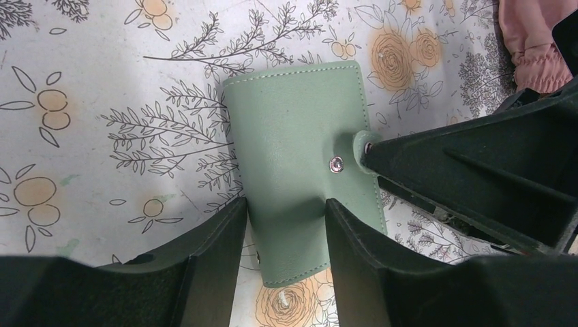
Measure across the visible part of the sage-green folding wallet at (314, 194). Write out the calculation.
Physical size ≈ 10.4 cm
Opposite edges: (289, 67), (328, 265)
Size in pixels = √((328 - 289)² + (265 - 67)²) = 202 px
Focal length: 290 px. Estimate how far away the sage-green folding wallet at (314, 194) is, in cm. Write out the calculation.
Depth = focal length × physical size / size in pixels = 290 × 10.4 / 202 = 14.9 cm
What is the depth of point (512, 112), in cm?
12.6
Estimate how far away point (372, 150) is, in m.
0.140
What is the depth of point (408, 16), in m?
0.215
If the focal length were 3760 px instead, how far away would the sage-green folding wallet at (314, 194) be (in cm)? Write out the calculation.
Depth = focal length × physical size / size in pixels = 3760 × 10.4 / 202 = 193.6 cm
